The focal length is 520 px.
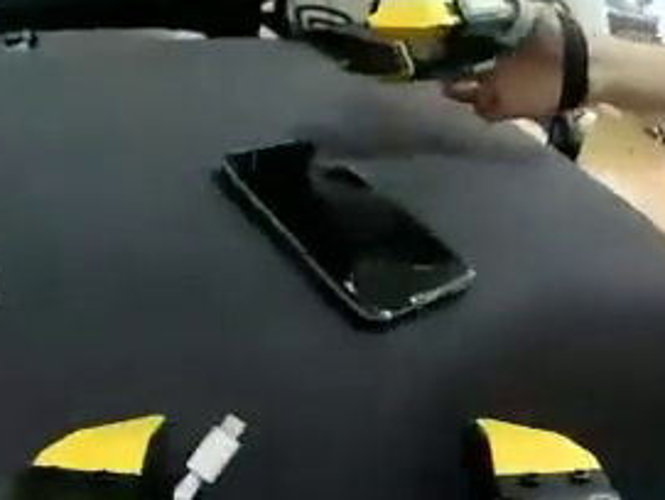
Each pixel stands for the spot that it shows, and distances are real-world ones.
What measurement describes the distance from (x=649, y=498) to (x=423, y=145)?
316mm

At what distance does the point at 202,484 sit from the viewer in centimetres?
15.9

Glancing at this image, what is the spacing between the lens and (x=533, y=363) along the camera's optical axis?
0.744 ft

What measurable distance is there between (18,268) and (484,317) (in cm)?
23.4

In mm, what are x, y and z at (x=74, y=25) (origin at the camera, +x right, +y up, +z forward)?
(-580, 495, 986)

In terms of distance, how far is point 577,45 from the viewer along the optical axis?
34.5 cm

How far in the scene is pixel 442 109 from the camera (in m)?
0.496

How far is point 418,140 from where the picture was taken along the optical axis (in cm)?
41.9

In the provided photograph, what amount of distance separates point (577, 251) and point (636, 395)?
0.403ft

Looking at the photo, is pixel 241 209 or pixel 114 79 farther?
pixel 114 79

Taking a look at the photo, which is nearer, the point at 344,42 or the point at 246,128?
the point at 246,128

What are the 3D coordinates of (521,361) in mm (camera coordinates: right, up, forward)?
(88, -53, 228)

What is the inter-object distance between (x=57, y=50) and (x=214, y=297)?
0.461m

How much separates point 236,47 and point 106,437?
1.854 ft

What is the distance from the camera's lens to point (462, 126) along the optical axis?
469 millimetres

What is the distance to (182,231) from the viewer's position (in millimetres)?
272

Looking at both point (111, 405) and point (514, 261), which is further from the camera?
point (514, 261)

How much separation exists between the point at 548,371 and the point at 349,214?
14.0 cm

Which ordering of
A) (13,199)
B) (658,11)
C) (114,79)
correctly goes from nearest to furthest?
(13,199) < (114,79) < (658,11)

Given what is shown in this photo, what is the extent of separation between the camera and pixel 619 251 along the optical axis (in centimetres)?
32.1

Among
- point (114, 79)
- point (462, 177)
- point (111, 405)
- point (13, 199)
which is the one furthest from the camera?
point (114, 79)

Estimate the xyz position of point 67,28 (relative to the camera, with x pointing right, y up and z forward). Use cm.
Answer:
(-59.7, 48.8, 98.1)

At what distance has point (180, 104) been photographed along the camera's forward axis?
16.45 inches
